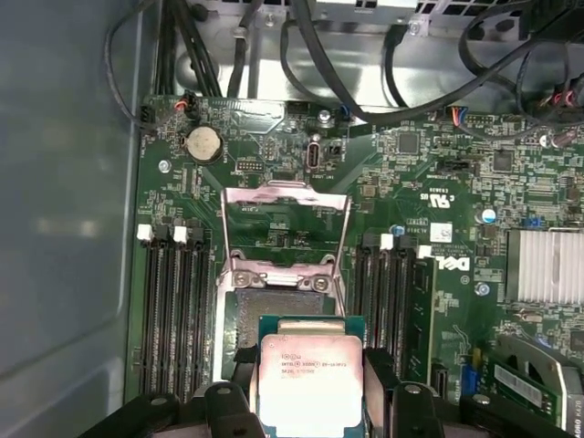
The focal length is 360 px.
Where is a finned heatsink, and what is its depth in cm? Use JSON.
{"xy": [547, 265], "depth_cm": 20.8}
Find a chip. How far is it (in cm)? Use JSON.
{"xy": [309, 378], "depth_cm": 14.4}
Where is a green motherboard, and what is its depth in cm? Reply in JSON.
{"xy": [275, 119], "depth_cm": 22.1}
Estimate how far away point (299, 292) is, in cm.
21.3
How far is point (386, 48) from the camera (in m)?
0.230
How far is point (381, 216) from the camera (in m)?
0.219
